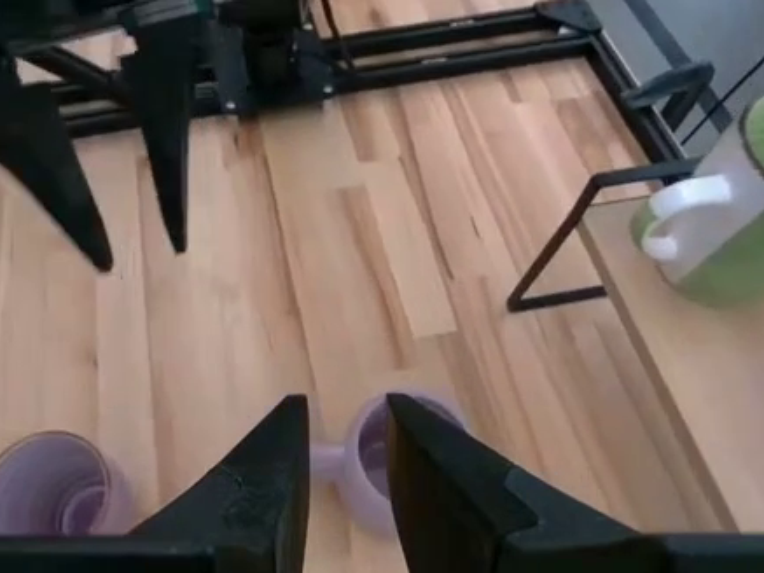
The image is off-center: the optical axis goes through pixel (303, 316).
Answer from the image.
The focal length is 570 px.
Report the 3D vector pointing from the gripper's fingertips to the handle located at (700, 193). Axes: x forward, y right, z down. Units: m. -> (0.174, 0.192, -0.081)
